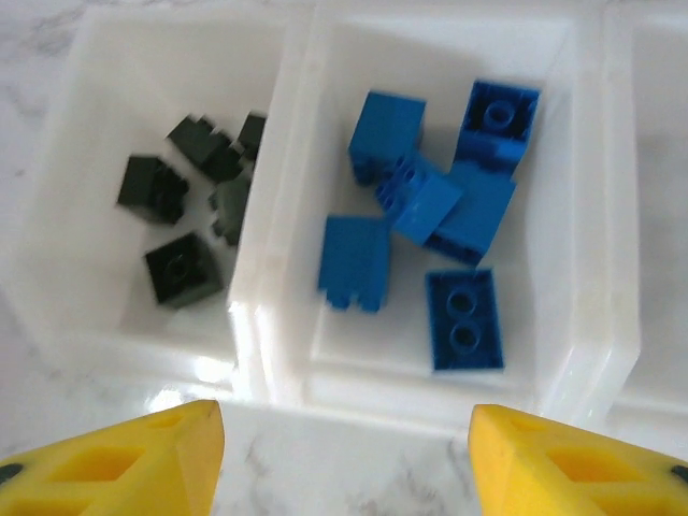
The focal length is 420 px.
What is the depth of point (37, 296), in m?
0.19
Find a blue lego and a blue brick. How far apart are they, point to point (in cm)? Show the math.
Blue lego: at (462, 303), depth ~ 20.1 cm
Blue brick: at (388, 129), depth ~ 21.7 cm
Gap in the image plane ~ 9.4 cm
Depth gap = 21.7 - 20.1 = 1.6 cm
Distance = sqrt(gap in the image plane**2 + depth gap**2) = sqrt(9.4**2 + 1.6**2) = 9.5 cm
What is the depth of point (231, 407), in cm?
22.6
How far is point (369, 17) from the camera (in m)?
0.19
